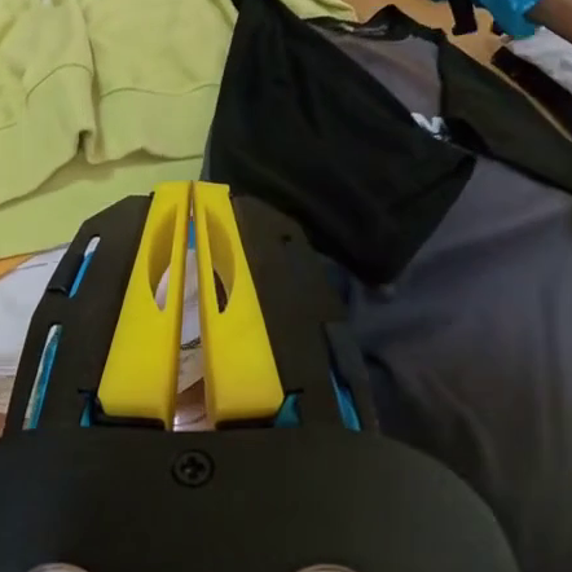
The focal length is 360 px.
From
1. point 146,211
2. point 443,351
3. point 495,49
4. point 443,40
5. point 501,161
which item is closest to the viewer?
point 146,211

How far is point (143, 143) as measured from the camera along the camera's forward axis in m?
0.23

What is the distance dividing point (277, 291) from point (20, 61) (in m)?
0.31

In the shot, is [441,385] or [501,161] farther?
[501,161]

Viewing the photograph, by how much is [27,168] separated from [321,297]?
0.24 metres

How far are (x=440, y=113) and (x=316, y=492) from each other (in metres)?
0.42

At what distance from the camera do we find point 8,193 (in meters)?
0.20

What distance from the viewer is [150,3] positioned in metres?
0.28

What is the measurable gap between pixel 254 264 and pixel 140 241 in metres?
0.03

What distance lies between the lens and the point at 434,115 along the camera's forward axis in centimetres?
36.0

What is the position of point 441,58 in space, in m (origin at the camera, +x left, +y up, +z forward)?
(-0.241, 0.303, 0.434)

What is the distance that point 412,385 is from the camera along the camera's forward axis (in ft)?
0.74

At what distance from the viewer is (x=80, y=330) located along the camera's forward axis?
71 mm

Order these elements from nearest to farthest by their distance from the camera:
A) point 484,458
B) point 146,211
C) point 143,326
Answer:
point 143,326 < point 146,211 < point 484,458

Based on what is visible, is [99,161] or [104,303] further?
[99,161]

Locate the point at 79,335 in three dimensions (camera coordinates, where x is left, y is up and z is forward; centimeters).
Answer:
(4.3, -1.3, 7.0)

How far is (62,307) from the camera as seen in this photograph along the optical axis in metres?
0.07

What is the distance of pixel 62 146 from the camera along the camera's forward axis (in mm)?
201

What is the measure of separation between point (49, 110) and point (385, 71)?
352mm

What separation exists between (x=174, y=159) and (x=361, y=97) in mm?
188

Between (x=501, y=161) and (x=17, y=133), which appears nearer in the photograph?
(x=17, y=133)

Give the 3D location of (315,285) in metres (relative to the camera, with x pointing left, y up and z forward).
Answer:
(-0.007, 0.000, 0.092)

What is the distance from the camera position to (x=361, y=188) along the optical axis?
265 millimetres
